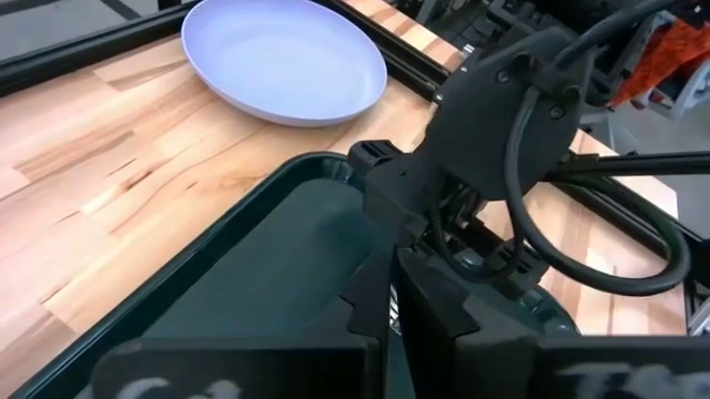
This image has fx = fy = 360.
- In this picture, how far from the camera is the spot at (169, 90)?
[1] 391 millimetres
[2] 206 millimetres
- 1
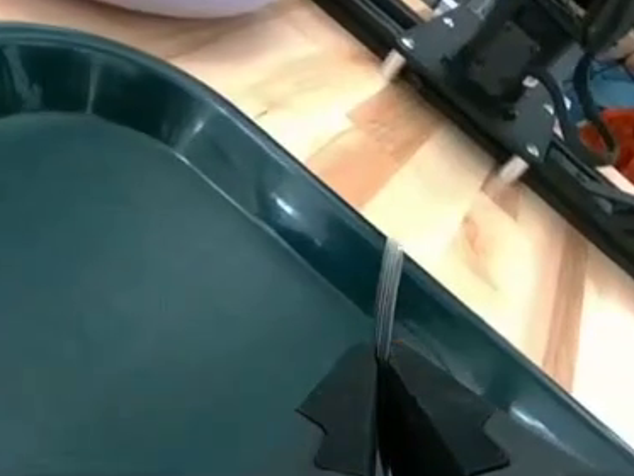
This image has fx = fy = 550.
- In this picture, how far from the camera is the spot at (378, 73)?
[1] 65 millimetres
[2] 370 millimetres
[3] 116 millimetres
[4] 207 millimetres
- 2
